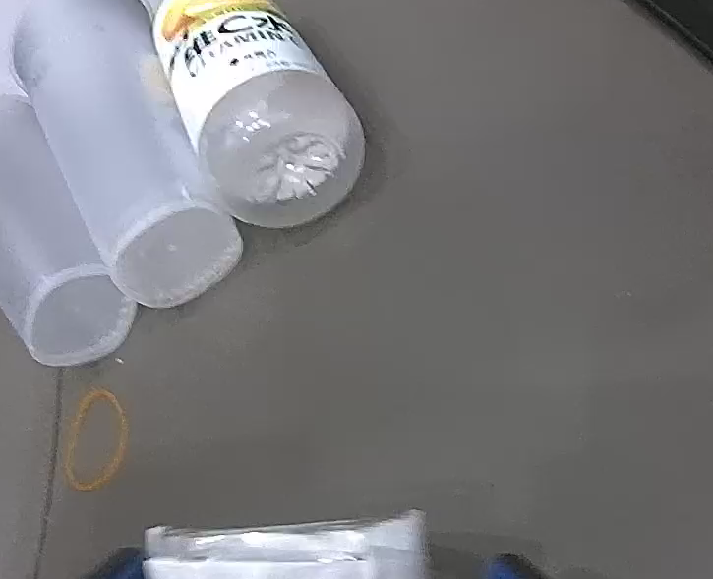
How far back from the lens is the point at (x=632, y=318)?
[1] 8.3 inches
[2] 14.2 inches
1

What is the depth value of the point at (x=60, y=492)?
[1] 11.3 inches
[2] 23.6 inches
1

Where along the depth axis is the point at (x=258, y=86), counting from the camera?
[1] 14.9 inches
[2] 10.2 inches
2

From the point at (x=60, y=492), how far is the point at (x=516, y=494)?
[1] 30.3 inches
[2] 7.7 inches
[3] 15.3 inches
2

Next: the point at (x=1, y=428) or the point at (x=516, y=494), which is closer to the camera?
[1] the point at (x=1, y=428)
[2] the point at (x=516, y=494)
2

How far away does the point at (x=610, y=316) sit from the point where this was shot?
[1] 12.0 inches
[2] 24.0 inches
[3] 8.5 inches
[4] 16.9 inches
3

